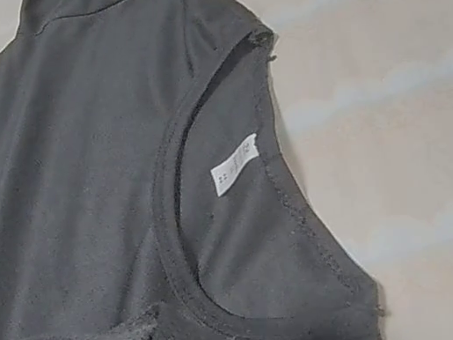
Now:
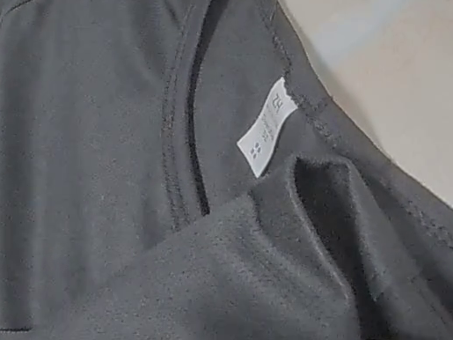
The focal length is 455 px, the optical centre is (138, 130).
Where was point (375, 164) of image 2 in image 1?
[298, 205]
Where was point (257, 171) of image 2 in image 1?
[220, 192]
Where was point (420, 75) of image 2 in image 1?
[344, 156]
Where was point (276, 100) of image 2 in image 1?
[246, 147]
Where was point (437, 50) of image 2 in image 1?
[361, 143]
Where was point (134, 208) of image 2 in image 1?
[124, 196]
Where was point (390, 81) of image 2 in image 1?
[325, 155]
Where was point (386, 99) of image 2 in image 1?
[318, 166]
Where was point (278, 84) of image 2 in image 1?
[250, 137]
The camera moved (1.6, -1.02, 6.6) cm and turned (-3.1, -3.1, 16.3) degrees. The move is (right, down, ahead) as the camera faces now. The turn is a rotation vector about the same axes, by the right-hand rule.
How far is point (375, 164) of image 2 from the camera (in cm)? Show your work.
Same point in image 1: (298, 205)
Lens distortion: too large to triangulate
Estimated depth ~ 12.8 cm
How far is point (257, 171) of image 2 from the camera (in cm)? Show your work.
Same point in image 1: (220, 192)
Lens distortion: small
Corrected for the turn = (220, 192) rotated by (3.1, 3.1, -16.3) degrees = (256, 139)
Parallax in y = 139 - 171 = -32 px
Pixels from centre = 139 - 130 = 9 px
Depth = (focal length * move down - pixels from centre * move ahead) / parallax = (455 * (-1.02) - 9 * 6.6) / (-32) = (-464.1 - 59.4) / (-32) = -523.5 / (-32) = 16.4 cm
